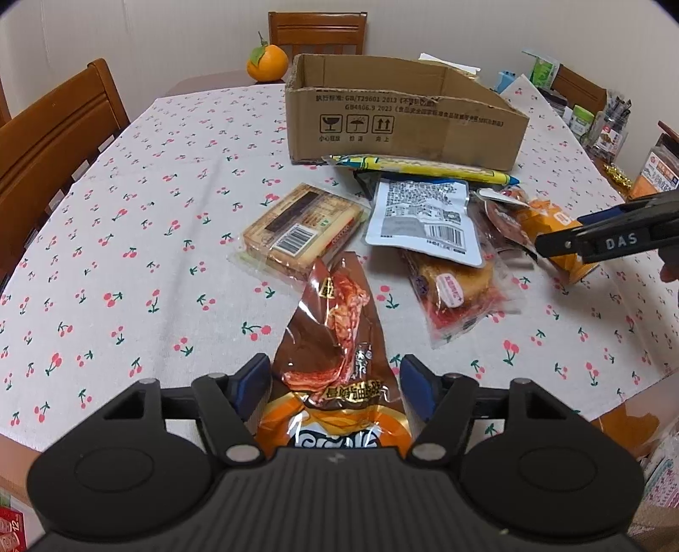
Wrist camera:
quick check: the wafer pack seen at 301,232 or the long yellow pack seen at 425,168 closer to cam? The wafer pack is in front.
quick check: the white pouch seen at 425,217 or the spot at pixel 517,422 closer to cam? The spot at pixel 517,422 is in front.
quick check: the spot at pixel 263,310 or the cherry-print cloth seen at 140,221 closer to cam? The spot at pixel 263,310 is in front.
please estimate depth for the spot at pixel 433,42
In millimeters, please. The spot at pixel 433,42 sits about 1050 mm away.
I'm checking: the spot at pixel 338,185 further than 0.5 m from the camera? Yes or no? no
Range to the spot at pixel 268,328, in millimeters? Looks like 181 mm.
